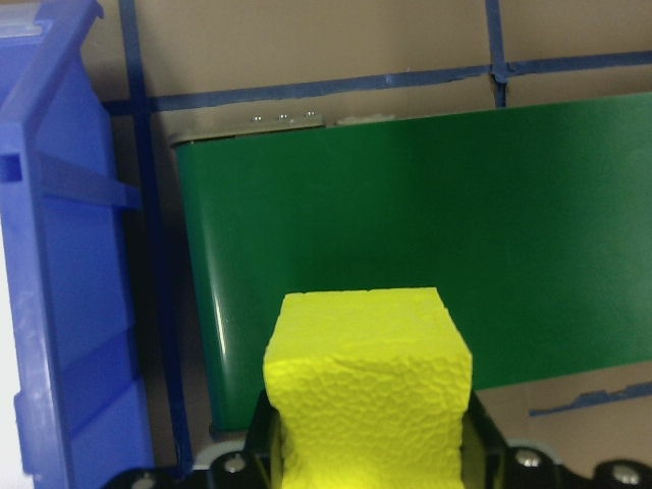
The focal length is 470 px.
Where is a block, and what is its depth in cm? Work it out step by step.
Pixel: (368, 367)
Opposite edges: (266, 388), (470, 388)
Apparent span = 470 - 266 = 204 px
Actual span: about 5.9 cm
Distance = focal length * actual span / apparent span = 470 * 5.9 / 204 = 13.6 cm
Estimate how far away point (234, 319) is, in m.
0.240
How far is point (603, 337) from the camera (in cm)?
26.4
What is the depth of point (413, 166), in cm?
25.0
